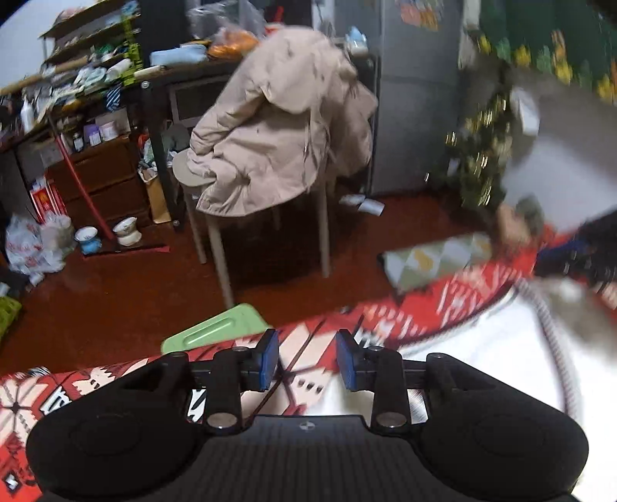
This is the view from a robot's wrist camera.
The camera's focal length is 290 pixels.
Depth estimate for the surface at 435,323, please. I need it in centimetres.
22.0

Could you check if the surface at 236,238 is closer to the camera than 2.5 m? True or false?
True

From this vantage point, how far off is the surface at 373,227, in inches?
48.5

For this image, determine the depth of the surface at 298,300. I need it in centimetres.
91.7

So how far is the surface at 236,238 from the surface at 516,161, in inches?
53.2

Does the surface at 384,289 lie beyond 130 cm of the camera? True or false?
False

